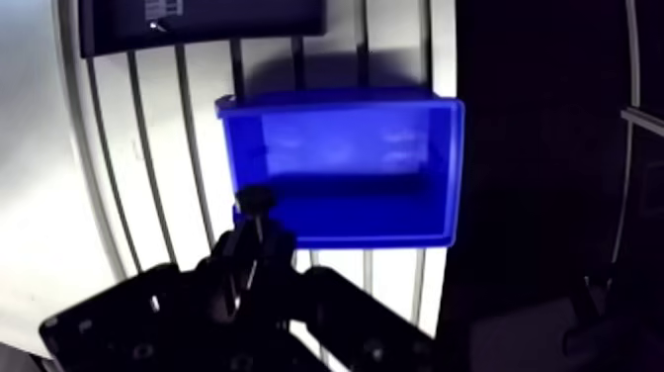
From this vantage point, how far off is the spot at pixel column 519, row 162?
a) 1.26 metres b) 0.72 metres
a
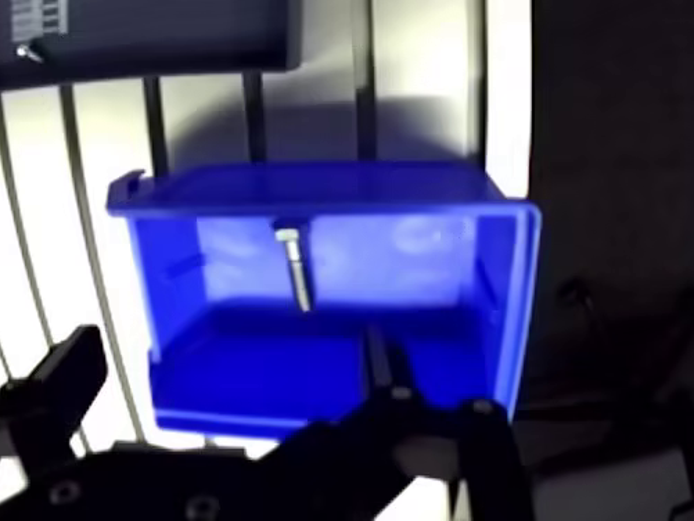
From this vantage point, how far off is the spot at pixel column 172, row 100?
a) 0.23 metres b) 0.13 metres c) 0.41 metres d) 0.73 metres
a
